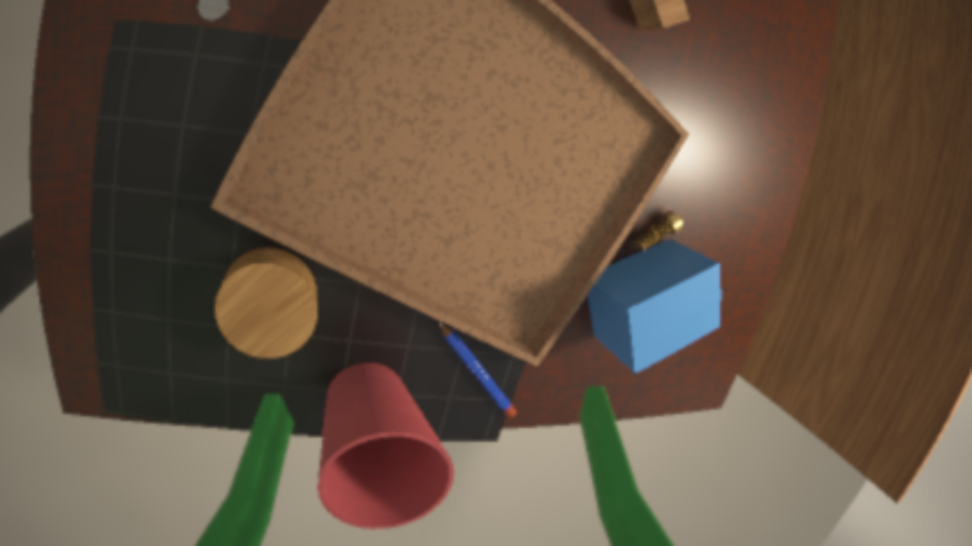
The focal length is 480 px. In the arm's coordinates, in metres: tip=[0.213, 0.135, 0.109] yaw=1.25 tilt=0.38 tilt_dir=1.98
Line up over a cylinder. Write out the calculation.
Cylinder: pixel (267, 304)
Going straight down, the gripper lands at: (356, 216)
Gap right in the image: about -0.062 m
Gap up in the image: about -0.039 m
Image right, in the arm's axes = (cos(yaw), sin(yaw)) = (cos(1.25), sin(1.25)) = (0.315, 0.949)
Image up, in the arm's axes = (-sin(yaw), cos(yaw)) = (-0.949, 0.315)
Move = gap right * image right + gap up * image up = -0.062 * (0.315, 0.949) + (-0.039) * (-0.949, 0.315) = (0.017, -0.071) m
Target = tip + move = (0.213, 0.135) + (0.017, -0.071) = (0.230, 0.064) m
Distance to move = sqrt(0.017^2 + (-0.071)^2) = 0.073 m
Lined up before the move (within 0.02 m)? 0.073 >= 0.02, so no
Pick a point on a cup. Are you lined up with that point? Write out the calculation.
Cup: pixel (378, 466)
Going straight down, the gripper lands at: (356, 216)
Gap right in the image: about -0.011 m (as if seen from straight overhead; perspective puts the point's pixel right of the landing spot)
Gap up in the image: about -0.170 m
Image right, in the arm's axes = (cos(yaw), sin(yaw)) = (cos(1.25), sin(1.25)) = (0.315, 0.949)
Image up, in the arm's axes = (-sin(yaw), cos(yaw)) = (-0.949, 0.315)
Move = gap right * image right + gap up * image up = -0.011 * (0.315, 0.949) + (-0.170) * (-0.949, 0.315) = (0.158, -0.064) m
Target = tip + move = (0.213, 0.135) + (0.158, -0.064) = (0.371, 0.071) m
Distance to move = sqrt(0.158^2 + (-0.064)^2) = 0.170 m
Lined up (within 0.02 m)? 0.170 >= 0.02, so no
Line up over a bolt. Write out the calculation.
Bolt: pixel (660, 230)
Going straight down, the gripper lands at: (356, 216)
Gap right in the image: about 0.231 m
Gap up in the image: about -0.032 m
Image right, in the arm's axes = (cos(yaw), sin(yaw)) = (cos(1.25), sin(1.25)) = (0.315, 0.949)
Image up, in the arm's axes = (-sin(yaw), cos(yaw)) = (-0.949, 0.315)
Move = gap right * image right + gap up * image up = 0.231 * (0.315, 0.949) + (-0.032) * (-0.949, 0.315) = (0.103, 0.209) m
Target = tip + move = (0.213, 0.135) + (0.103, 0.209) = (0.316, 0.344) m
Distance to move = sqrt(0.103^2 + 0.209^2) = 0.233 m
Lined up before the move (within 0.02 m)? 0.233 >= 0.02, so no
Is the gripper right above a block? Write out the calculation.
Block: pixel (656, 304)
Going straight down, the gripper lands at: (356, 216)
Gap right in the image: about 0.194 m
Gap up in the image: about -0.068 m
Image right, in the arm's axes = (cos(yaw), sin(yaw)) = (cos(1.25), sin(1.25)) = (0.315, 0.949)
Image up, in the arm's axes = (-sin(yaw), cos(yaw)) = (-0.949, 0.315)
Move = gap right * image right + gap up * image up = 0.194 * (0.315, 0.949) + (-0.068) * (-0.949, 0.315) = (0.126, 0.163) m
Target = tip + move = (0.213, 0.135) + (0.126, 0.163) = (0.339, 0.298) m
Distance to move = sqrt(0.126^2 + 0.163^2) = 0.206 m
Lined up (within 0.02 m)? 0.206 >= 0.02, so no
